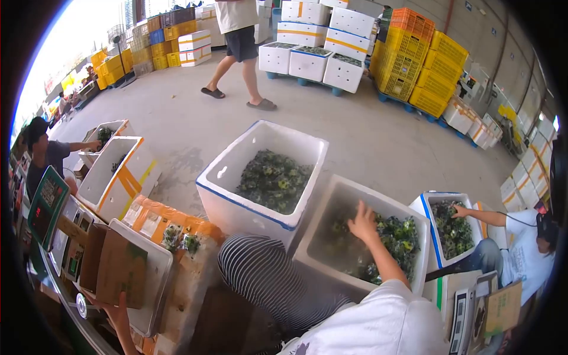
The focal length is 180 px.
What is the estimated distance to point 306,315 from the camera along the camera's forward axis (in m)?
0.360

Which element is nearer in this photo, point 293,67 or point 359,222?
point 359,222

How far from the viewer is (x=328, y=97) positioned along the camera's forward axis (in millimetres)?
1663

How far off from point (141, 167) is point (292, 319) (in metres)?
0.965

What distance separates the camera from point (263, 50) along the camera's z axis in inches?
57.54

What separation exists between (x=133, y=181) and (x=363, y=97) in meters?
2.167

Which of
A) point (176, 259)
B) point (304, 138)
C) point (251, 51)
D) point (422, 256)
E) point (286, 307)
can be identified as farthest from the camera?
point (251, 51)

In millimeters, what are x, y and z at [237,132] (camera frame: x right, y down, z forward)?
(-392, -357, 1361)

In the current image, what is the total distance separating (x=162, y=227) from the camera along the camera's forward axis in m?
0.486

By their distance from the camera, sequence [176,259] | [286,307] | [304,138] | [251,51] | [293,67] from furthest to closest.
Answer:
[293,67] > [251,51] > [304,138] > [176,259] > [286,307]

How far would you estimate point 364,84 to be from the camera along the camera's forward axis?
193.6 centimetres

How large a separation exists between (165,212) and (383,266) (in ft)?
2.325

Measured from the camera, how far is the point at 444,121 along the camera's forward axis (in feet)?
5.492

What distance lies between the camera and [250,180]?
860 millimetres

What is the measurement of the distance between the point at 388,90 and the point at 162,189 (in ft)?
7.421

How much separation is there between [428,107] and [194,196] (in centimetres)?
239.9

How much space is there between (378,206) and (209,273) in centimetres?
67.2

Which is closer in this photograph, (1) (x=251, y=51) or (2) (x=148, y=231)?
(2) (x=148, y=231)

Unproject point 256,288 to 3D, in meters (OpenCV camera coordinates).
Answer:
(-0.077, 0.279, 0.391)

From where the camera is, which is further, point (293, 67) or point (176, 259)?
point (293, 67)

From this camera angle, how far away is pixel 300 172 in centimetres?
89.7

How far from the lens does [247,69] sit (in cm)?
116.1

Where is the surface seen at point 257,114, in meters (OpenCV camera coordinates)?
(-0.250, -0.530, 1.441)
